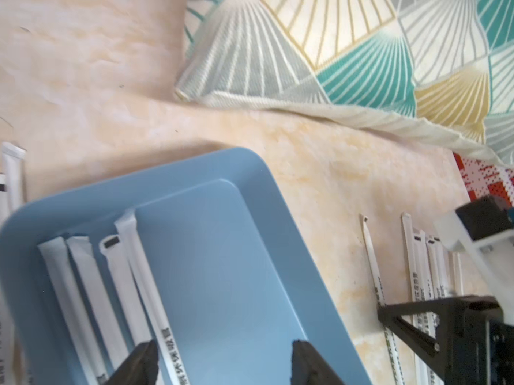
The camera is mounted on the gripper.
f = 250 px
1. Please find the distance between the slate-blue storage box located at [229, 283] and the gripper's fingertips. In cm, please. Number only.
11.0
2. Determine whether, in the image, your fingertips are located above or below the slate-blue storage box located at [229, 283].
below
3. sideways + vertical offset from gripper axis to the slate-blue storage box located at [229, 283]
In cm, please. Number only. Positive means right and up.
[0.6, -5.1]
